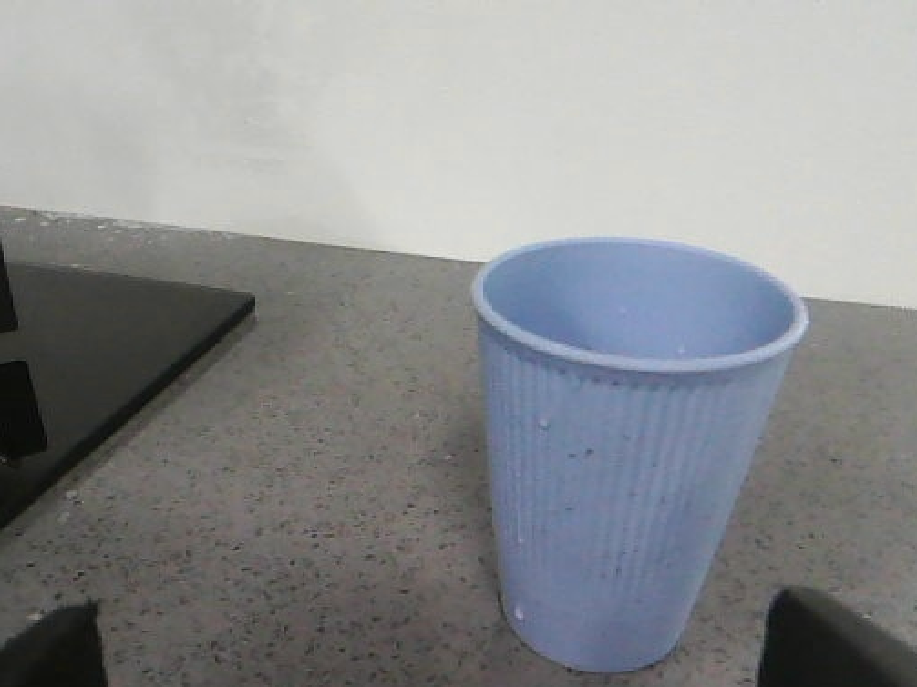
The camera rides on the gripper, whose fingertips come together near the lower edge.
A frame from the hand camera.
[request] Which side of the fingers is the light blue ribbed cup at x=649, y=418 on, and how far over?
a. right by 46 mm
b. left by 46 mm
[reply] a.
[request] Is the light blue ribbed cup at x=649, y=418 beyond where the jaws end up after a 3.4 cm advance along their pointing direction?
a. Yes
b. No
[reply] a.
